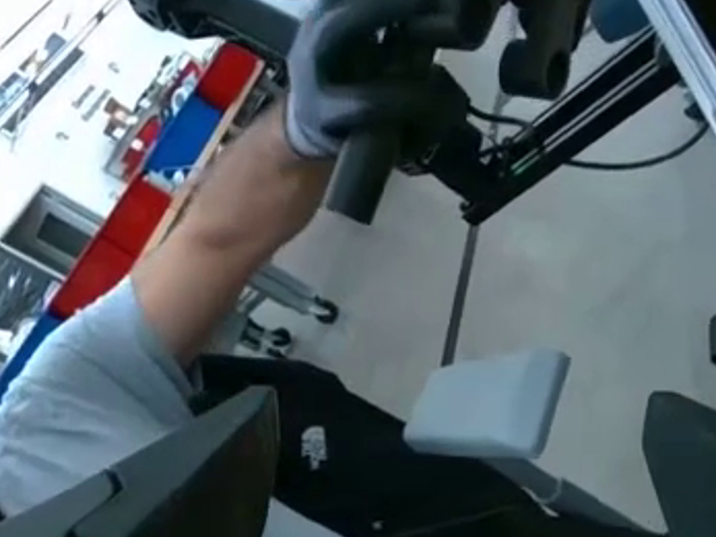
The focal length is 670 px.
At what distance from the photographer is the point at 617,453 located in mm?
1482

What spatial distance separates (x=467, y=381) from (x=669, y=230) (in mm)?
1320

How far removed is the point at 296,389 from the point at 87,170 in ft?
14.208

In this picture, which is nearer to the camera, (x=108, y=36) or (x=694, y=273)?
(x=694, y=273)

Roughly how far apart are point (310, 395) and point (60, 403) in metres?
0.409

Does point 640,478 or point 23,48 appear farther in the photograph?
point 23,48

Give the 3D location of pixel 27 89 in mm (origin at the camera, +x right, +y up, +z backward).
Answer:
(-2172, 1173, -4624)

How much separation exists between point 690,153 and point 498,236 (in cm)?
84.3

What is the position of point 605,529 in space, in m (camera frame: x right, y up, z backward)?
(0.250, -0.263, -0.647)

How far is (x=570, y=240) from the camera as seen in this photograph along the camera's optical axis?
2125 mm

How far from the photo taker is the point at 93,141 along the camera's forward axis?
189.23 inches

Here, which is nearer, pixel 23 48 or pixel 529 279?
pixel 529 279

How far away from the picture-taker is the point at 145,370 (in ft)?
1.845

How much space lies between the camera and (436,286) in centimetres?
278.2

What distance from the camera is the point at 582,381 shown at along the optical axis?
170.8 centimetres

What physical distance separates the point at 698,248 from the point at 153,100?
425.4 centimetres

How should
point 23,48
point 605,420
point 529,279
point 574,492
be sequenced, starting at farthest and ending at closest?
1. point 23,48
2. point 529,279
3. point 605,420
4. point 574,492

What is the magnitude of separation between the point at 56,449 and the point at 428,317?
221.6 cm

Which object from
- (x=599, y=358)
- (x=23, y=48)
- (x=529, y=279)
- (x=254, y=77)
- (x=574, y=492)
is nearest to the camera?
(x=574, y=492)

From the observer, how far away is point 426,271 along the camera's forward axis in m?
2.944

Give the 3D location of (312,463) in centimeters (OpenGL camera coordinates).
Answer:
(-5.6, -24.6, -83.8)

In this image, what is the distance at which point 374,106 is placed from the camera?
0.283 meters

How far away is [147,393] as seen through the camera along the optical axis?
0.563 meters
